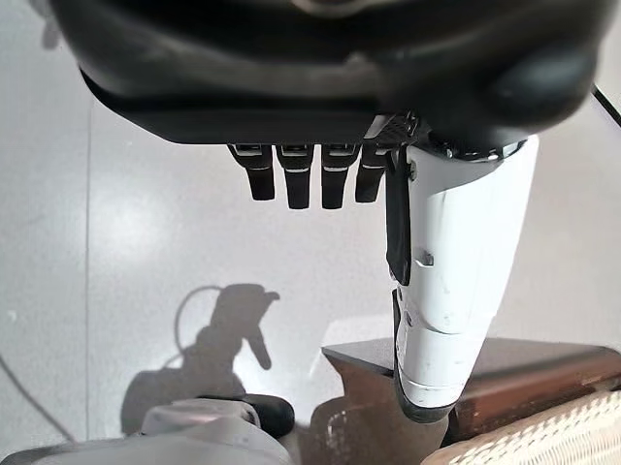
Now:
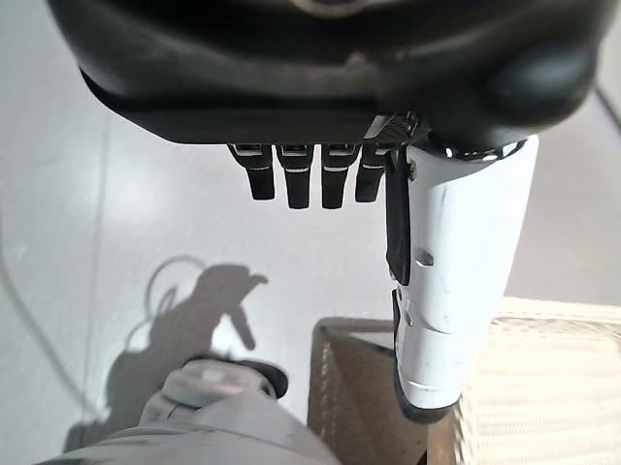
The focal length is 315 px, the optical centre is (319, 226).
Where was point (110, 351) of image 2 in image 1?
[109, 409]
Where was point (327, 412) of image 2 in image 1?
[339, 436]
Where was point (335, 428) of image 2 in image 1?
[349, 453]
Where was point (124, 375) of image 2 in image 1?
[128, 430]
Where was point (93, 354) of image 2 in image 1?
[94, 412]
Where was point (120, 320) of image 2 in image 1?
[117, 374]
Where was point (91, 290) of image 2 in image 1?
[85, 347]
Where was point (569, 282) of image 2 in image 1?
[565, 266]
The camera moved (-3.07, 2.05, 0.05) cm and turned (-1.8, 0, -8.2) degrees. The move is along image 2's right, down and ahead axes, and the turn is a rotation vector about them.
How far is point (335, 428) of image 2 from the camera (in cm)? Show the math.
Match in image 1: (349, 453)
Lens distortion: small
Without the rotation = (349, 453) rotated by (1.8, 0, 8.2) degrees = (317, 440)
Disparity in x = 317 - 335 = -18 px
Pixels from centre = 317 - 319 = -2 px
Depth = (focal length * move right - pixels from centre * move ahead) / disparity = (315 * (-3.07) - (-2) * 0.05) / (-18) = (-967.05 - (-0.1)) / (-18) = -966.95 / (-18) = 53.7 cm
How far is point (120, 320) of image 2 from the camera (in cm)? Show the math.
Match in image 1: (117, 374)
Lens distortion: small
Without the rotation = (117, 374) rotated by (1.8, 0, 8.2) degrees = (101, 332)
Disparity in x = 101 - 120 = -19 px
Pixels from centre = 101 - 319 = -218 px
Depth = (focal length * move right - pixels from centre * move ahead) / disparity = (315 * (-3.07) - (-218) * 0.05) / (-19) = (-967.05 - (-10.9)) / (-19) = -956.15 / (-19) = 50.3 cm
